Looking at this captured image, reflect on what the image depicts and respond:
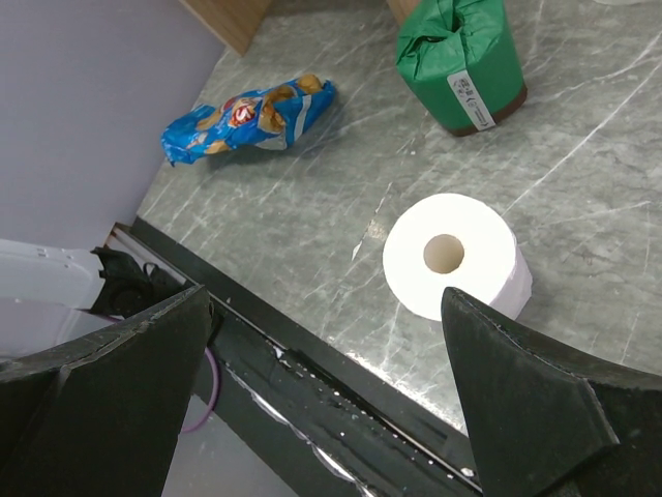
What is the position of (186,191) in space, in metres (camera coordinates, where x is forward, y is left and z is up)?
(0.730, 0.274, 0.100)

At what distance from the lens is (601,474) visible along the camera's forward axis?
62 mm

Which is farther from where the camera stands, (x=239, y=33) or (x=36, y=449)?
(x=239, y=33)

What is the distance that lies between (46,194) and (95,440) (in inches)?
30.92

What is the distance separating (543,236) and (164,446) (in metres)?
0.39

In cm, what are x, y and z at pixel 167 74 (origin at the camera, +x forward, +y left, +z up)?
(78.4, 33.4, 33.5)

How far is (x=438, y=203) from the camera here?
13.97 inches

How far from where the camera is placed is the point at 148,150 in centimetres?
80.7

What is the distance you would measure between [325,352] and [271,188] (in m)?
0.27

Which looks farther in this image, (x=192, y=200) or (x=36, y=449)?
(x=192, y=200)

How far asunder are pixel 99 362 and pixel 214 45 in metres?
0.90

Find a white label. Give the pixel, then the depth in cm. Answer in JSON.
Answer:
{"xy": [465, 98], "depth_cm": 40.7}

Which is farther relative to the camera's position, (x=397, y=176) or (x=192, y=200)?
(x=192, y=200)

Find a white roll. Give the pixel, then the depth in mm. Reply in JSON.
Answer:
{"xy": [450, 254], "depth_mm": 340}

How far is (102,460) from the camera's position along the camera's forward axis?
8.3cm

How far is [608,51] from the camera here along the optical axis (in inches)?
16.53

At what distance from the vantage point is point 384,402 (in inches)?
16.98

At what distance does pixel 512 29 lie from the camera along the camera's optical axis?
486 millimetres

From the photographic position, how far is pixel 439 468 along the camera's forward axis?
382 millimetres

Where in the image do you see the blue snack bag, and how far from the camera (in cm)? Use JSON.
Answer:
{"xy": [248, 114], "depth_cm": 56.0}
